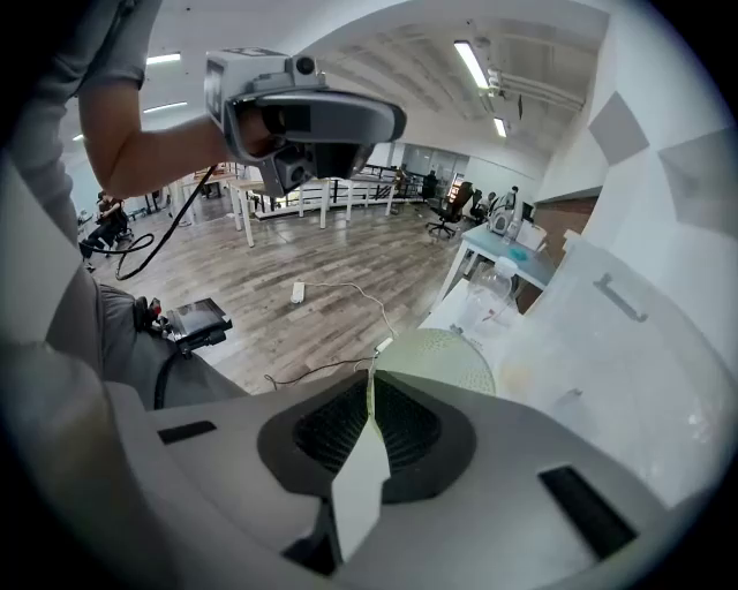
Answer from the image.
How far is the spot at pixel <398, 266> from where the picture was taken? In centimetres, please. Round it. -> 221 centimetres
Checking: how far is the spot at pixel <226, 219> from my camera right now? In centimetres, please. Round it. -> 261 centimetres
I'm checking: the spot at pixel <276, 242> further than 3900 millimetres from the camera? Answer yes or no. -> No
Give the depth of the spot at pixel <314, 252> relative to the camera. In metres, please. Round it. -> 2.14 metres
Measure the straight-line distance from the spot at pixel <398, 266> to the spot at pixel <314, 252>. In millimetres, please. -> 1096 millimetres
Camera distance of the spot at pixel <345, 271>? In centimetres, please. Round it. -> 195 centimetres
